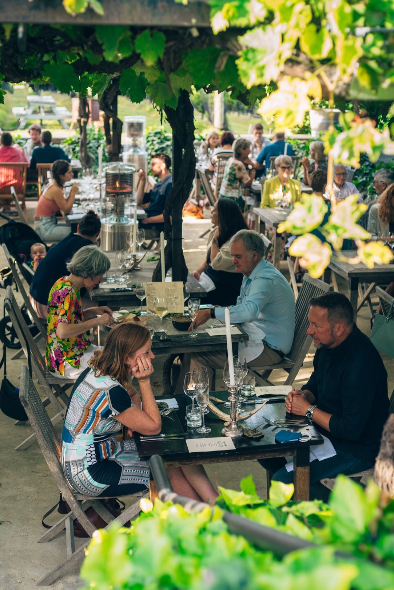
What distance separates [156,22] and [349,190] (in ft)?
21.0

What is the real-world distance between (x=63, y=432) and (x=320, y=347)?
1.33m

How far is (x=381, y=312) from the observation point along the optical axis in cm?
551

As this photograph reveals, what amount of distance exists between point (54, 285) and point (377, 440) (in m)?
2.25

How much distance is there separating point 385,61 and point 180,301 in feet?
9.98

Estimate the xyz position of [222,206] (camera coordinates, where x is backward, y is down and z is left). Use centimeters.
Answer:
(-585, -71, -21)

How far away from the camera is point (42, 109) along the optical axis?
2319cm

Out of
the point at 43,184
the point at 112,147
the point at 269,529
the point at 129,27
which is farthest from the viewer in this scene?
the point at 43,184

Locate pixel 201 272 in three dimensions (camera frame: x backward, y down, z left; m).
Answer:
(-6.58, -0.21, -0.04)

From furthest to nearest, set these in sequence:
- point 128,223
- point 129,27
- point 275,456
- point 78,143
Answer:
point 78,143 → point 128,223 → point 275,456 → point 129,27

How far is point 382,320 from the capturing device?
4.66 m

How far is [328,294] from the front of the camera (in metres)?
3.56

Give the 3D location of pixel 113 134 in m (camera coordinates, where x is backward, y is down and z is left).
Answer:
(-9.14, -2.02, 1.05)

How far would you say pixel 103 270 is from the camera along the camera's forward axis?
458cm

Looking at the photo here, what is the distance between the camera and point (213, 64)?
224 cm

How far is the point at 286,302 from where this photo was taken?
189 inches

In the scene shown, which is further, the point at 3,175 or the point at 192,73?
the point at 3,175

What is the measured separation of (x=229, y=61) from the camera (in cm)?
224

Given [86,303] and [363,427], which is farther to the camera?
[86,303]

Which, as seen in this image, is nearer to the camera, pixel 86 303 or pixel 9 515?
pixel 9 515

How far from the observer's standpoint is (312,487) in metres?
3.43

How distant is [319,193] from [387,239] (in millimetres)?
1142

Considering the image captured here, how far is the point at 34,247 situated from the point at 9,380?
1.33m
